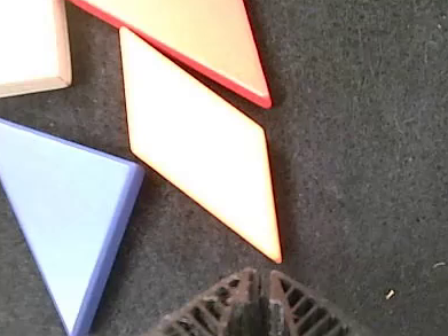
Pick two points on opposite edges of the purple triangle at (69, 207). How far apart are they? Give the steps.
Real span ≈ 3.3 cm
Edges: (20, 229), (141, 176)
Span in the image = √((141 − 20)² + (229 − 176)²) = 132 px
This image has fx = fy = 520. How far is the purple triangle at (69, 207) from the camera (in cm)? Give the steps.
Distance from the camera = focal length × real span / span in the image = 520 × 3.3 / 132 = 13.0 cm
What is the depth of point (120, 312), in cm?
13.7
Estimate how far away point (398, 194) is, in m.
0.14
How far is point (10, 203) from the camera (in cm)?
13.3
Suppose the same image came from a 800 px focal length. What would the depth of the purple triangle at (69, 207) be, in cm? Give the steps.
Distance from the camera = focal length × real span / span in the image = 800 × 3.3 / 132 = 20.0 cm
